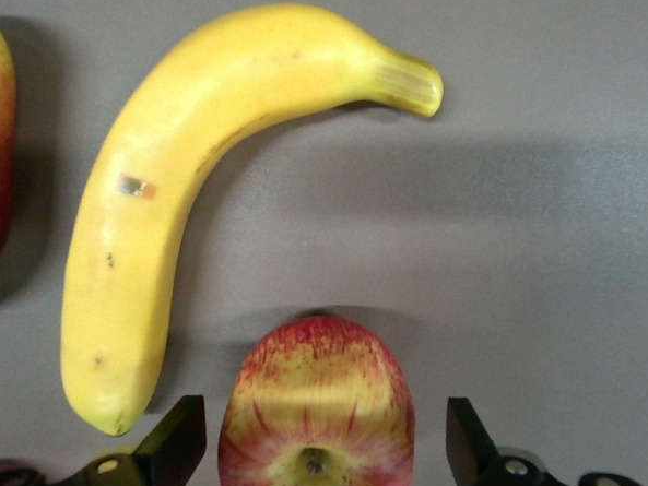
[request] Find the apple at (316, 422) in the image. Is the banana at (185, 180) to the right or left of it?
[reply] left
[request] Which way, up or down in the image, would the apple at (316, 422) have to slide to end up at the banana at (185, 180)?
[reply] up
